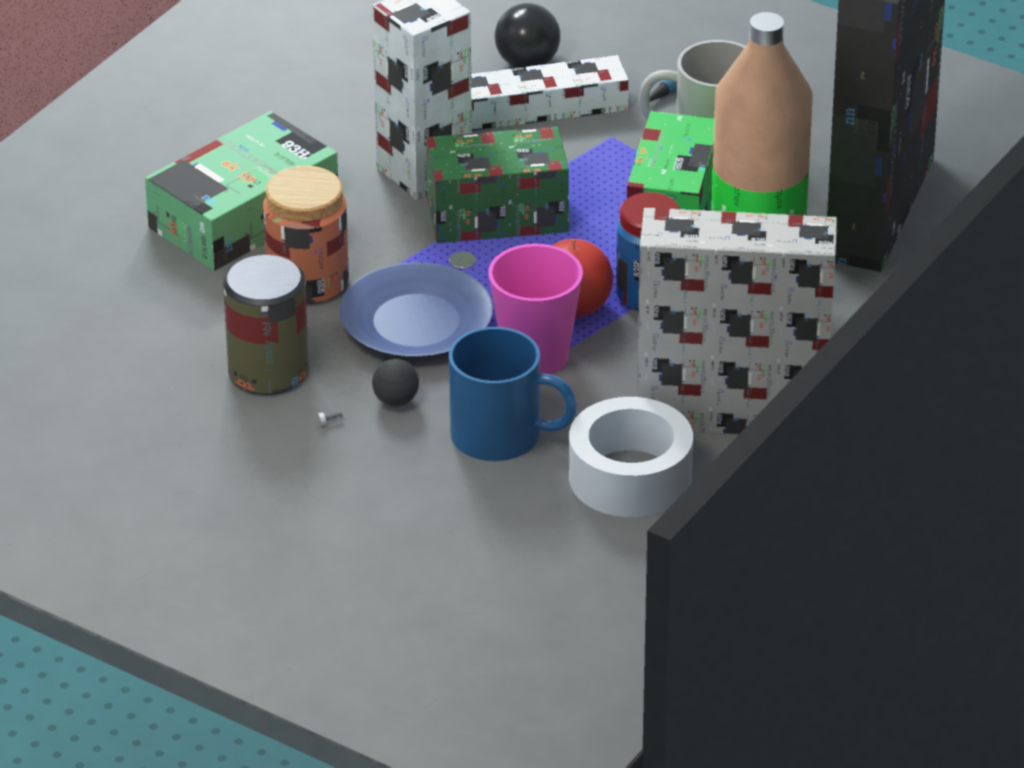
- open gripper how much for the ball at [395, 382]? Give it in meters.
- 0.04m
- Tell me the distance from the viewpoint to the ball at [395, 382]. Give it in meters.
- 3.84m
- Tell me how far into the scene the box at [228, 188] sits, measured from the camera. Give it in meters.
- 4.03m
